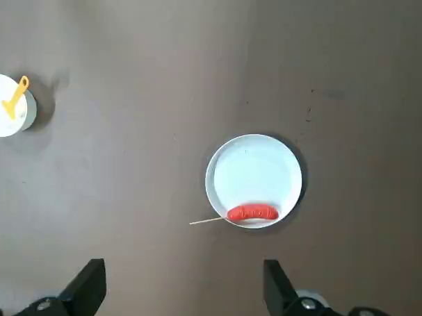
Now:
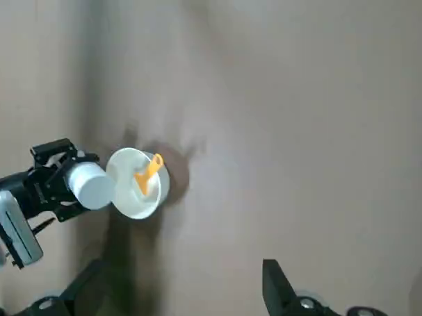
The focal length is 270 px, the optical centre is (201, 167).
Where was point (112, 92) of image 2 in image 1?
out of view
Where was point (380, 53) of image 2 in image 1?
[180, 22]
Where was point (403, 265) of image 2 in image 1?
[195, 154]
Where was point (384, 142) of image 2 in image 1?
[184, 77]
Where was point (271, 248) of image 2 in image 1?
[118, 155]
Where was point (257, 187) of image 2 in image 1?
[108, 110]
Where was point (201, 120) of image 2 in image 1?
[64, 58]
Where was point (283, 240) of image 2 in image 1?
[126, 148]
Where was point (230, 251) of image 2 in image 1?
[88, 162]
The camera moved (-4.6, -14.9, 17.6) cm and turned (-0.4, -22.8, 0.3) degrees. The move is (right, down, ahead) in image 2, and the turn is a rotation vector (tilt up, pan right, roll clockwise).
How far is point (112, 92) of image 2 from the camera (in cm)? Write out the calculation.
In image 1: out of view, so can't triangulate
Estimated depth: about 49.9 cm
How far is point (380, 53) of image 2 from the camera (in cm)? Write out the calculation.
In image 1: (180, 22)
Lens distortion: small
Corrected for the turn = (180, 22) rotated by (0.4, 22.8, -0.3) degrees = (290, 12)
Parallax in x = 290 - 380 = -90 px
Pixels from centre = 290 - 201 = 89 px
Depth = (focal length * move right - pixels from centre * move ahead) / parallax = (270 * (-4.6) - 89 * 17.6) / (-90) = (-1242 - 1566.4) / (-90) = -2808.4 / (-90) = 31.2 cm
